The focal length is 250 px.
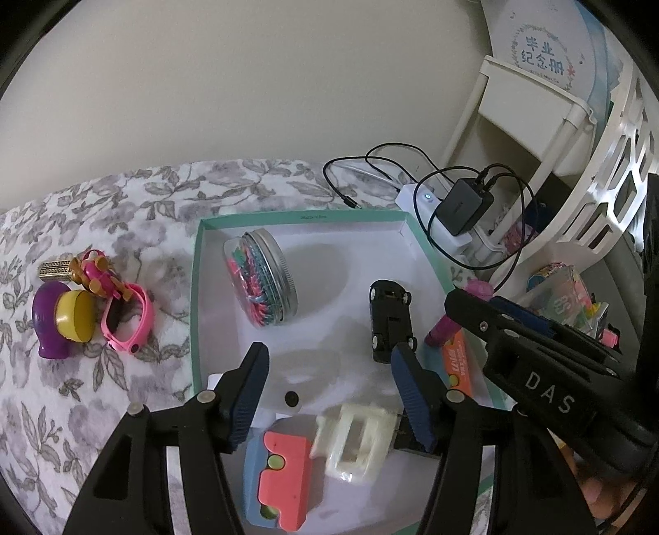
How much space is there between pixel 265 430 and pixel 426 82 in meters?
0.51

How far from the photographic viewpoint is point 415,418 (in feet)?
0.25

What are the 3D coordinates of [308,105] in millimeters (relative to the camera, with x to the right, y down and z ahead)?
(-31, -275, 322)

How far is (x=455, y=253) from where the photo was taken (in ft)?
0.96

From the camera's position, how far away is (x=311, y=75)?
0.924 ft

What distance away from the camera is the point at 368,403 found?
177mm

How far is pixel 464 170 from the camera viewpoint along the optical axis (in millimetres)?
464

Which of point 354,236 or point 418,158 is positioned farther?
point 418,158

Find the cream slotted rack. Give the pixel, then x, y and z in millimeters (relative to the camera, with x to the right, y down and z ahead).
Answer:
[354,445], at (17, 106, 141)

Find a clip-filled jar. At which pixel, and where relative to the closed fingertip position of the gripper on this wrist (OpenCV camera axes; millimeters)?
[264,280], offset (-40, -36, 24)

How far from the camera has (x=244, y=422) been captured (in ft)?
0.25

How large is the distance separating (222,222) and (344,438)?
210mm

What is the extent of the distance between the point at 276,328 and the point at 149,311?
11.1 centimetres

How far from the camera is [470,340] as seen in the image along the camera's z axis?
0.678 ft

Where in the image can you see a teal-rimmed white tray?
(198,288)

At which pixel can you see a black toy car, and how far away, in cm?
(389,321), 19.2 cm

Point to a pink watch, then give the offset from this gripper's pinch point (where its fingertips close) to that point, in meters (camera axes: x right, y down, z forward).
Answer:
[128, 321], offset (-0.176, 0.000, 0.040)

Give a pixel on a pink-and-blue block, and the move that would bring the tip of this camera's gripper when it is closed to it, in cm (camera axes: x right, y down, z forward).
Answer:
(284, 469), offset (-2.6, 8.0, -0.8)

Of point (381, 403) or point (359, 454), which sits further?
point (381, 403)

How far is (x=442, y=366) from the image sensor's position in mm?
186

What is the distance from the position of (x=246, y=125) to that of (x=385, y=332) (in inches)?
14.08

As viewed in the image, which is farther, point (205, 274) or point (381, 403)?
point (205, 274)

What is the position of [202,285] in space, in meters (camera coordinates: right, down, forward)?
(-0.109, 0.003, 0.200)
